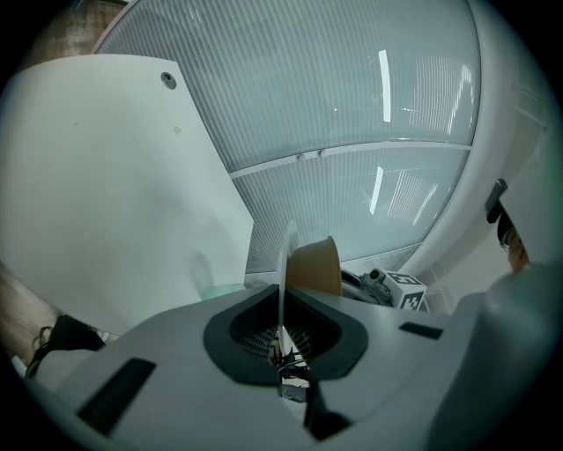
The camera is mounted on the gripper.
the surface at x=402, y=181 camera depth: 57.7 cm
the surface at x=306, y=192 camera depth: 70.0 cm
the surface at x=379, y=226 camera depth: 84.1 cm
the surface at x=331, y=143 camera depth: 50.6 cm
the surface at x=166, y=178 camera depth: 23.6 cm
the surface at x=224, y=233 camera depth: 44.2 cm
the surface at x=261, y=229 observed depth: 94.2 cm
